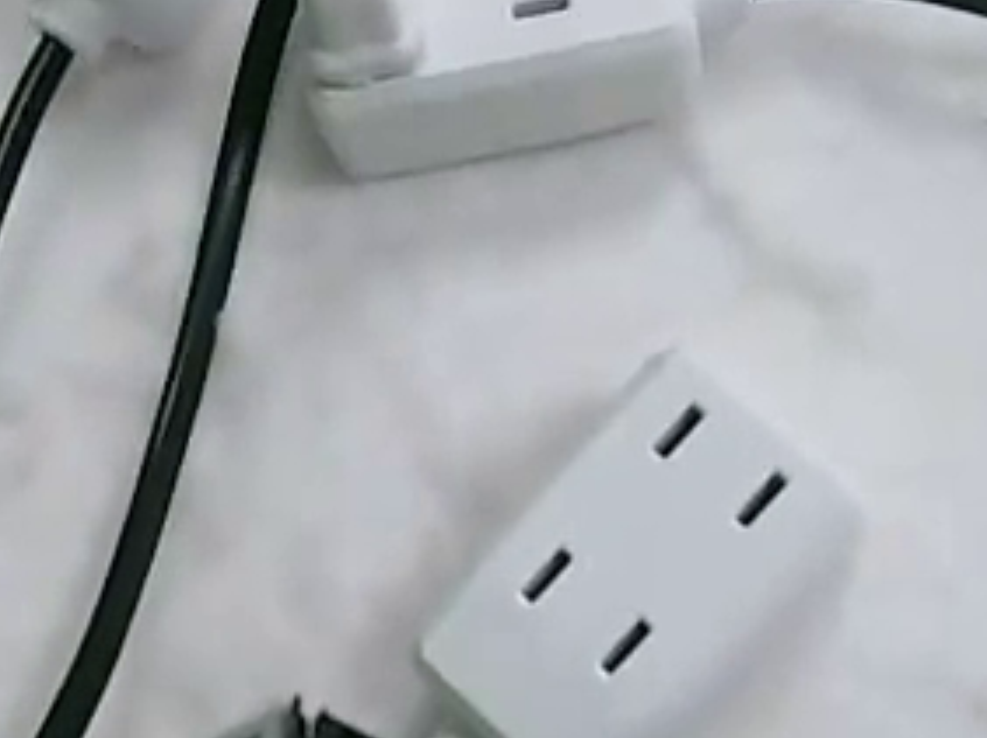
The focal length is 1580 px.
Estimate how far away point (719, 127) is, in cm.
20.5
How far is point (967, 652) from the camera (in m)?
0.18
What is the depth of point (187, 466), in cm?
20.9
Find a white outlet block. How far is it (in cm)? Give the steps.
Location: (642, 568)
Opposite edges: (528, 507), (739, 686)
Size in the image = √((739 − 528)² + (686 − 507)²) = 277 px
Actual size ≈ 3.0 cm
Distance from the camera = focal length × actual size / size in the image = 1580 × 3.0 / 277 = 17.1 cm
